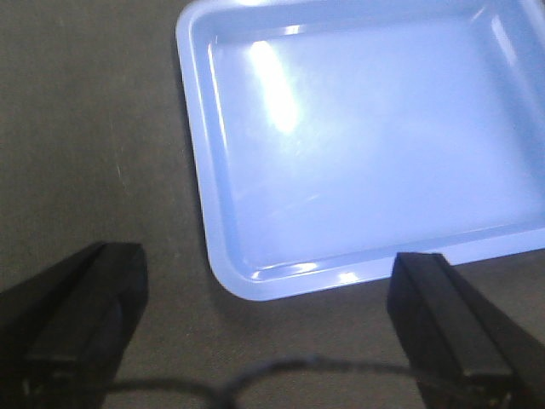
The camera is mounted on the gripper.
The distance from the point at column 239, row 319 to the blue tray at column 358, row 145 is 6.7 inches.
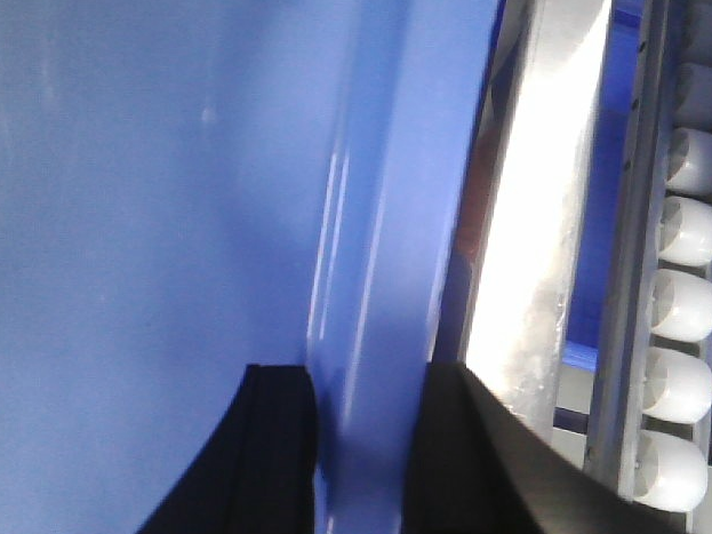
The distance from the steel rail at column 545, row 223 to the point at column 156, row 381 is 5.9 inches.
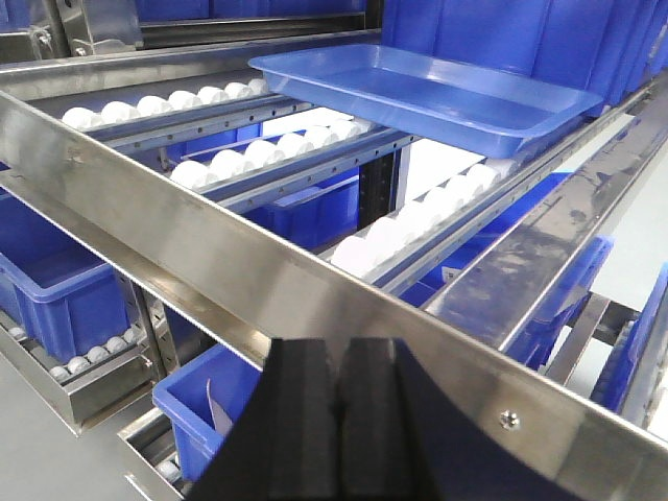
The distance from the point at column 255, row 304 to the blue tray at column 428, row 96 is 18.3 inches.
